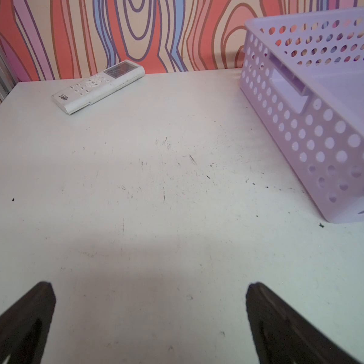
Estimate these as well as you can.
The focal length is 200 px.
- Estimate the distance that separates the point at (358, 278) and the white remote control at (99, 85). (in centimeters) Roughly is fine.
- approx 37 cm
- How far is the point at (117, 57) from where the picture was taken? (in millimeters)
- 374 mm.
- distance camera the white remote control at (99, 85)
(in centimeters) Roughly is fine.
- Depth: 31 cm.
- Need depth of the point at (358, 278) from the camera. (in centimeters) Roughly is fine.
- The point at (358, 278) sits about 18 cm away.
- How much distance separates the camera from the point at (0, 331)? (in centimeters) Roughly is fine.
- It's roughly 6 cm from the lens.
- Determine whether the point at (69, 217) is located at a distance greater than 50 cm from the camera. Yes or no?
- No.
